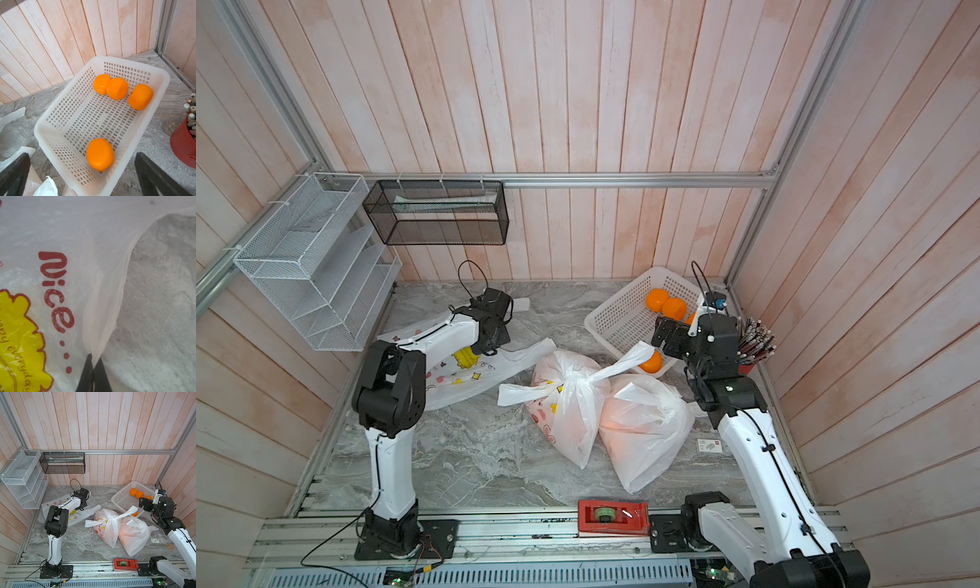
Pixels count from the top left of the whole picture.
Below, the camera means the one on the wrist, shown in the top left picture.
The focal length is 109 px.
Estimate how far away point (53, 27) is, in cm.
42.8
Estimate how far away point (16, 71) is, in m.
0.551
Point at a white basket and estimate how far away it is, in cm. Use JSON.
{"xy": [51, 119], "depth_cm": 36.6}
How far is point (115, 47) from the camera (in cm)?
49.1
